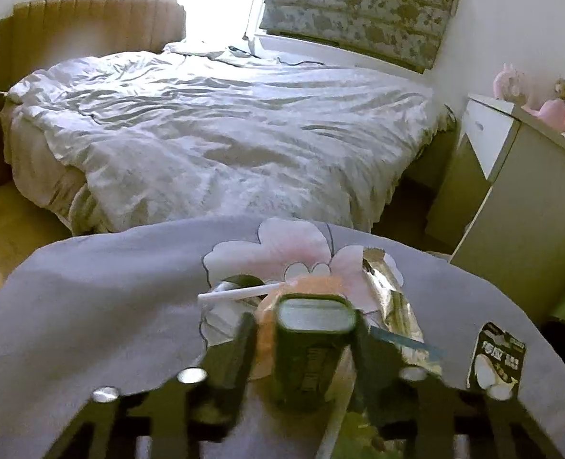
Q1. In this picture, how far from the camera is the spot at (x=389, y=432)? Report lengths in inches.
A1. ~2.4 in.

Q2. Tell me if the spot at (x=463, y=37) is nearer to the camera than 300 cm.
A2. Yes.

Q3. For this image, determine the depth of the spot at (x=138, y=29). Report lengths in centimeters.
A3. ~167.9 cm.

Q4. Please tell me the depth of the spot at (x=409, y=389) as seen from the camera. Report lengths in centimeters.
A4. ~6.8 cm.

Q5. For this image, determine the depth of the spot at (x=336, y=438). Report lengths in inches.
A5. ~4.0 in.

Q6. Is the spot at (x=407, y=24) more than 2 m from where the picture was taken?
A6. No.

